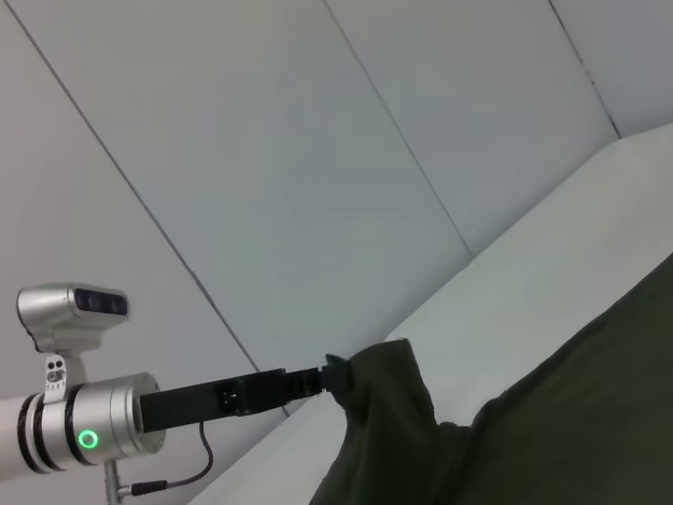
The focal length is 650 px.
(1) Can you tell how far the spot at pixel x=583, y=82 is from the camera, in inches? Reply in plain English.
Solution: 44.8 inches.
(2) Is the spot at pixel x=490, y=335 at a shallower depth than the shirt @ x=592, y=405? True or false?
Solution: false
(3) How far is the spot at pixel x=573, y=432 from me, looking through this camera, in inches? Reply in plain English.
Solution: The spot at pixel x=573, y=432 sits about 18.9 inches away.
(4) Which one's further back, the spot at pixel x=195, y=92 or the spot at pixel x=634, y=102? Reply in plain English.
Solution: The spot at pixel x=634, y=102 lies farther out.
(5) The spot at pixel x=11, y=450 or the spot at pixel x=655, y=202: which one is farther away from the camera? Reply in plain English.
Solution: That's the spot at pixel x=655, y=202.
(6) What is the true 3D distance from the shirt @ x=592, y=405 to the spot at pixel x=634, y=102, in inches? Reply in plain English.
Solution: It's about 30.4 inches.
